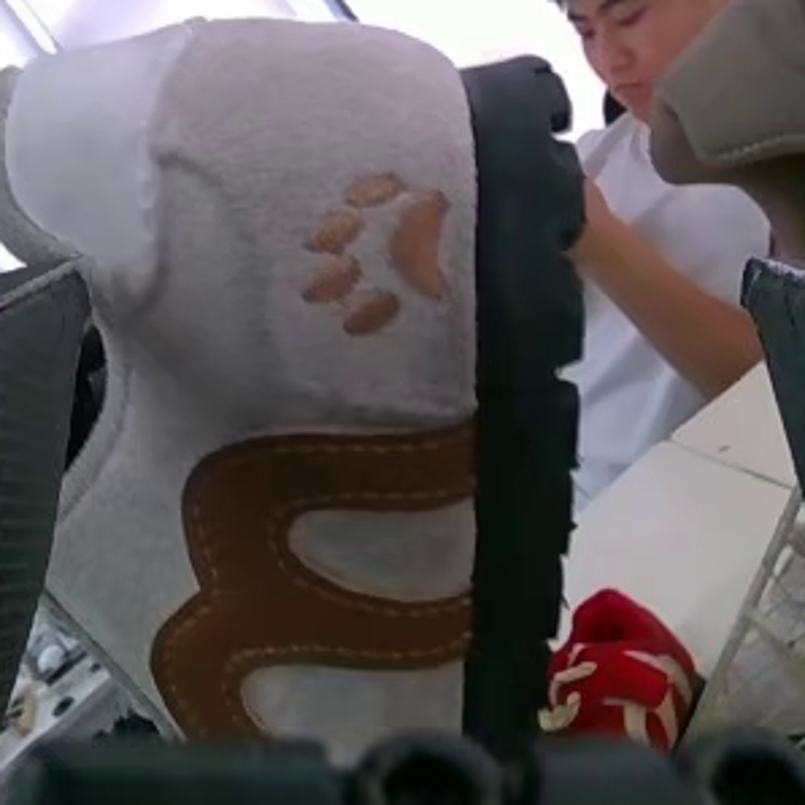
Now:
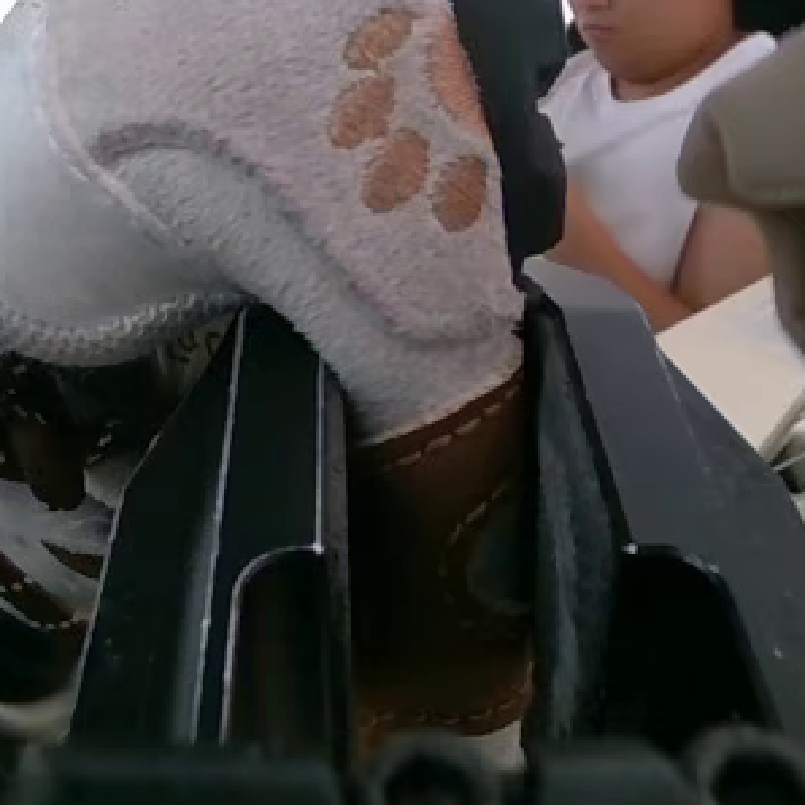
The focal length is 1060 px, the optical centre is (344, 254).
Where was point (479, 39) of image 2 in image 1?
moved
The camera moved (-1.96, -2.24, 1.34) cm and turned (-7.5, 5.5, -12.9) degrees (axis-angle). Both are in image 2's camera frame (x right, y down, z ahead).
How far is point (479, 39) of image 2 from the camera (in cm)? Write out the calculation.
Same point in image 1: it moved, so can't triangulate
Depth ≈ 9.5 cm
